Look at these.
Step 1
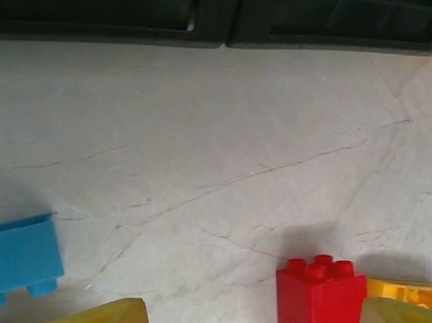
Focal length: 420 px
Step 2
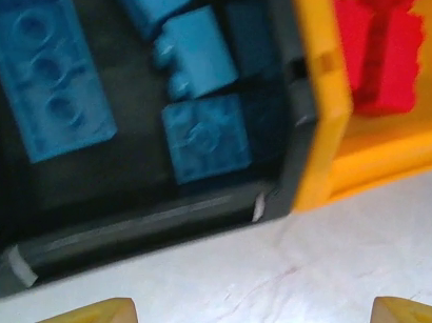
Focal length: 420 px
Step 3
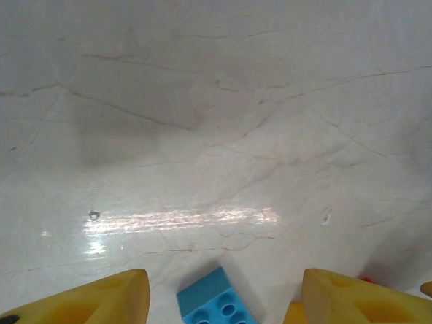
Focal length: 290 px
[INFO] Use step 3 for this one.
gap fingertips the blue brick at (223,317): 7.9 cm
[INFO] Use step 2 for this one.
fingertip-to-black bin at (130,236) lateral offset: Left 4.4 cm
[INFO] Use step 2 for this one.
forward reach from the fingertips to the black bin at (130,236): 5.7 cm
